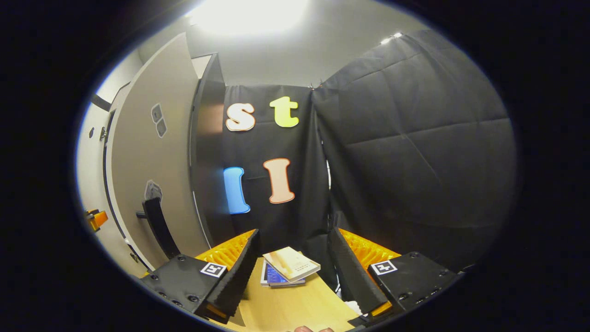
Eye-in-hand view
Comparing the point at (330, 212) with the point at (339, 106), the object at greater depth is the point at (330, 212).
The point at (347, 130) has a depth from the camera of 28 inches.
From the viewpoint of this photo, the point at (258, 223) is 31 inches away.
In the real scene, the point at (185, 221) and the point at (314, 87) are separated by 53 inches, point to point.
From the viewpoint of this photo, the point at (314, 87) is 44 inches away.
